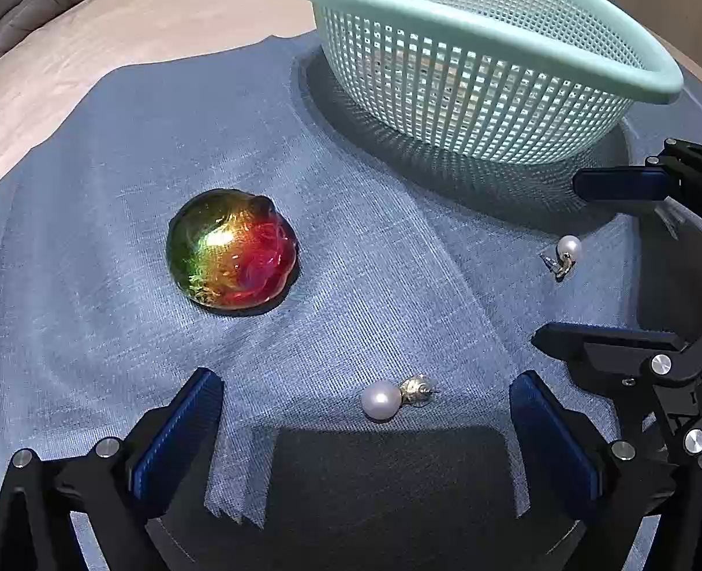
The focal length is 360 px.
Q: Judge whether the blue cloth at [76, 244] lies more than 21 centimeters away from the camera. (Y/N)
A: N.
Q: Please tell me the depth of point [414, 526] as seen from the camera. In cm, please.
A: Approximately 8.3 centimeters.
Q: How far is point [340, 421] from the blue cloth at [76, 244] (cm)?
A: Approximately 13.7 centimeters.
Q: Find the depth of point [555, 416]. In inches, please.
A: Approximately 3.1 inches.
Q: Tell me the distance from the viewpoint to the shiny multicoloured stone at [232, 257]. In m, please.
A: Approximately 0.098 meters.
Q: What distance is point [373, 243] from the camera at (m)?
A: Approximately 0.127 meters.
